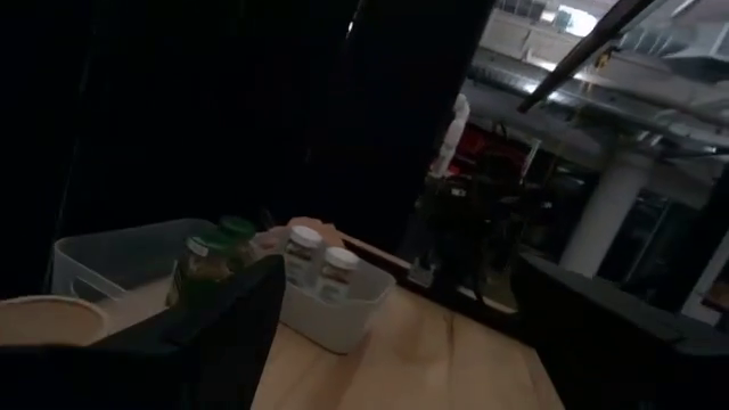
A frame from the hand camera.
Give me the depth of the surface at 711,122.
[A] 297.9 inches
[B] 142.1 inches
[B] 142.1 inches
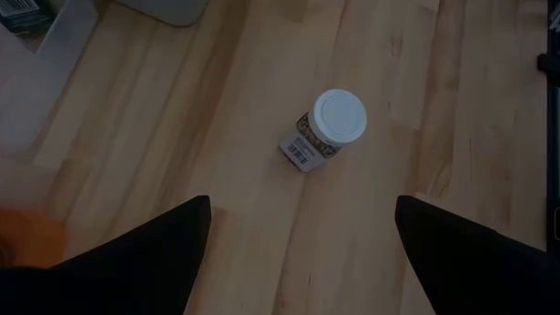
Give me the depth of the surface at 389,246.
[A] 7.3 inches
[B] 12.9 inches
[B] 12.9 inches
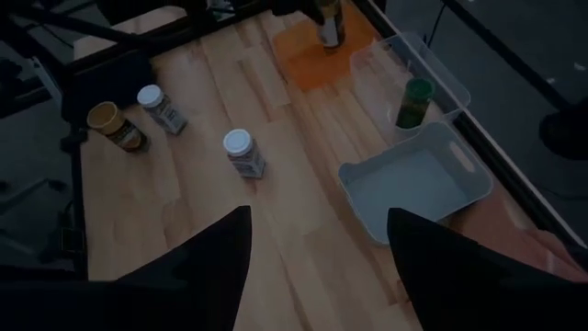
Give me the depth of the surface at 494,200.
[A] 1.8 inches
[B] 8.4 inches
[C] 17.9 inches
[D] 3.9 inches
[C] 17.9 inches
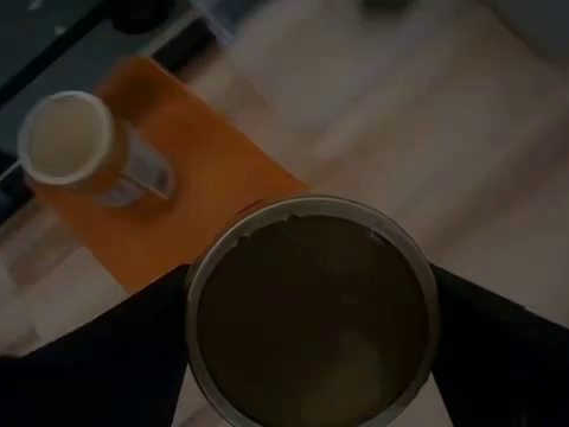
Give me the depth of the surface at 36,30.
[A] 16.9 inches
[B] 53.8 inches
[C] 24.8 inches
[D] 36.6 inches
[B] 53.8 inches
